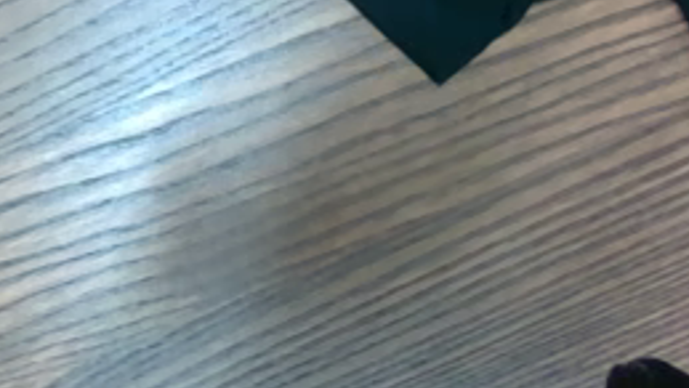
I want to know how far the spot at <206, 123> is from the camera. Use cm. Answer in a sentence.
Relative to the camera, the spot at <206, 123> sits at a depth of 27 cm.

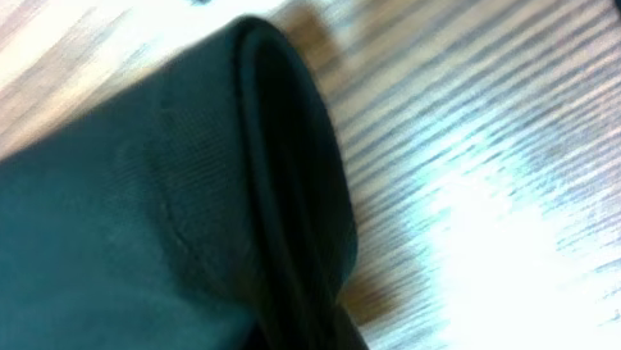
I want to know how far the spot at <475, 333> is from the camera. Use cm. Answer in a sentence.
Relative to the camera, the spot at <475, 333> sits at a depth of 15 cm.

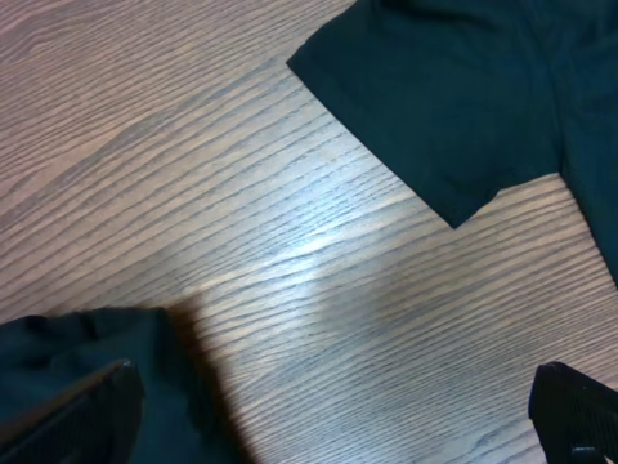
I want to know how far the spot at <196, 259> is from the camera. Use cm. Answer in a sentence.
Relative to the camera, the spot at <196, 259> sits at a depth of 29 cm.

